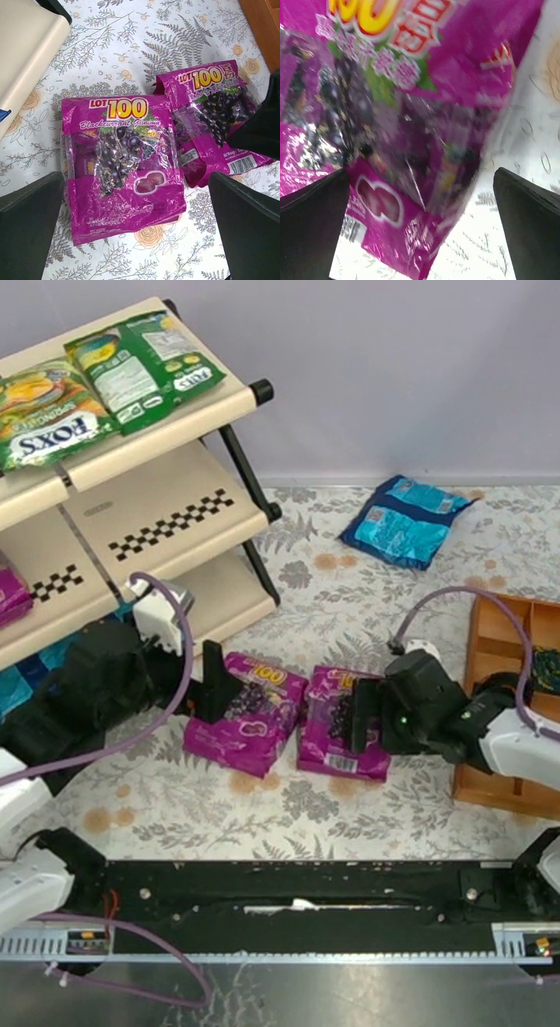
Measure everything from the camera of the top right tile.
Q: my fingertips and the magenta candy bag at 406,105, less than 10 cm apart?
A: Yes.
